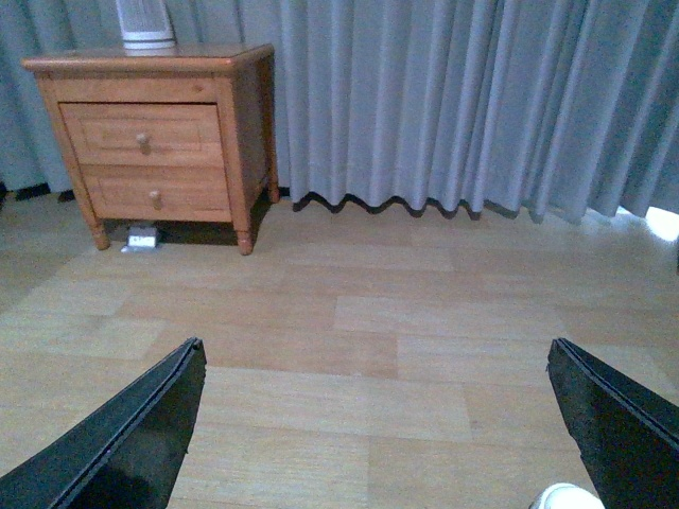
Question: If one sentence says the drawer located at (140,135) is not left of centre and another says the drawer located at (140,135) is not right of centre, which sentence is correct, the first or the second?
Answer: the second

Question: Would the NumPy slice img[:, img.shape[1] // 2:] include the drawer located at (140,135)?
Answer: no

